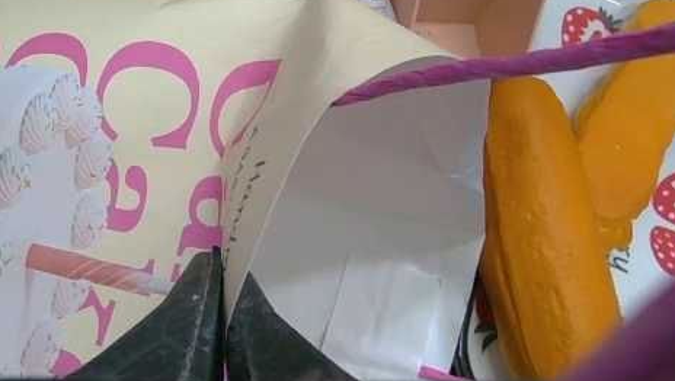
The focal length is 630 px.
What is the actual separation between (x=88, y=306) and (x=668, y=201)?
0.416 metres

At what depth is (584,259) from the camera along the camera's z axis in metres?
0.350

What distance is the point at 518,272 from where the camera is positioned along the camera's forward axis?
1.143 ft

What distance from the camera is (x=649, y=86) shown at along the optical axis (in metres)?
0.448

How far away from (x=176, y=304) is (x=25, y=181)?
0.244 ft

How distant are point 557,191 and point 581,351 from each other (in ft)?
0.271

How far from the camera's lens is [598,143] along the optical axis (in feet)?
1.378

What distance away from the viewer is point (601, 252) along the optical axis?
1.189 ft

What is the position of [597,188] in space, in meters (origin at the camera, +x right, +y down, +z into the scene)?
(0.151, -0.001, 0.403)

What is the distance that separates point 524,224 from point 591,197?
48 mm

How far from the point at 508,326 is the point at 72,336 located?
0.826ft

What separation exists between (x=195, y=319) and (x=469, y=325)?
0.289 metres

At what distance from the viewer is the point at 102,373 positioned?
7.8 centimetres

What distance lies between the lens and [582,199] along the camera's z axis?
14.26 inches

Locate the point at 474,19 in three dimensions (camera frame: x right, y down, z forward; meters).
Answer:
(0.092, -0.118, 0.456)

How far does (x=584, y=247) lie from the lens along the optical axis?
1.157 feet

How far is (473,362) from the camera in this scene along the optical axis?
36.4 centimetres

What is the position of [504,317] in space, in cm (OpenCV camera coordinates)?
(8.7, 6.8, 35.3)
